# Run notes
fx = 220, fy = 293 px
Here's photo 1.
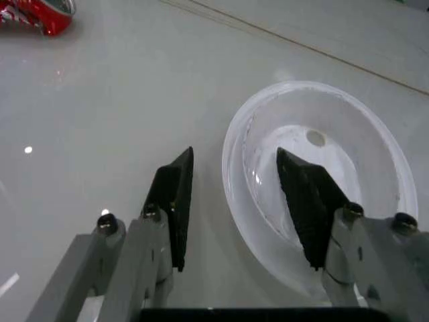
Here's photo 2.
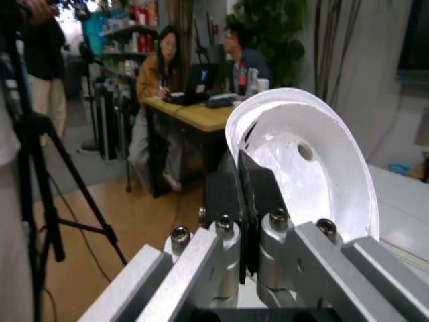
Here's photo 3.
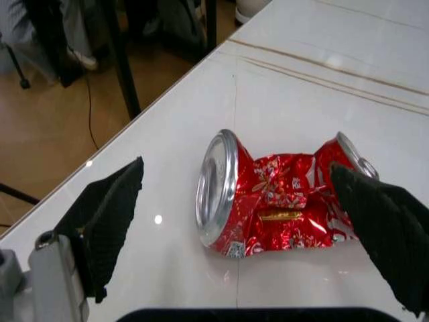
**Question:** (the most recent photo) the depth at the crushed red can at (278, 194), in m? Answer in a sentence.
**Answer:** The camera is 0.136 m from the crushed red can at (278, 194).

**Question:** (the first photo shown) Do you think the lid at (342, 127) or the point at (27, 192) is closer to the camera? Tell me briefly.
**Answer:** Looks like the point at (27, 192).

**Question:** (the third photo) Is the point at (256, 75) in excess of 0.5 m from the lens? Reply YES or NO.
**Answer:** NO

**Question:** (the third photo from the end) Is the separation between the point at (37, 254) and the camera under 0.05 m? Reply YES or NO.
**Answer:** NO

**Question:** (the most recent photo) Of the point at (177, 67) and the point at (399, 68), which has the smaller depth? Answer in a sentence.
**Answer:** That would be the point at (399, 68).

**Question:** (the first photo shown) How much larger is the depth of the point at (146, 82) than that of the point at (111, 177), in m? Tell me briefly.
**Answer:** Roughly 0.054 m.

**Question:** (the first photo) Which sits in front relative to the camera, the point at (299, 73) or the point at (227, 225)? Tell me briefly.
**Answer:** Going with the point at (227, 225).

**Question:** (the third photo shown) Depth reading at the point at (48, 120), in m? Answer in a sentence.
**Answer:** I'd estimate 1.417 m.

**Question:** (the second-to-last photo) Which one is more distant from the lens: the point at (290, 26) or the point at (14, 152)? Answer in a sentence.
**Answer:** The point at (290, 26) is the farther one.

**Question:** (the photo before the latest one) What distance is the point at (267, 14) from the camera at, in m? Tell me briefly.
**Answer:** Estimated at 2.314 m.

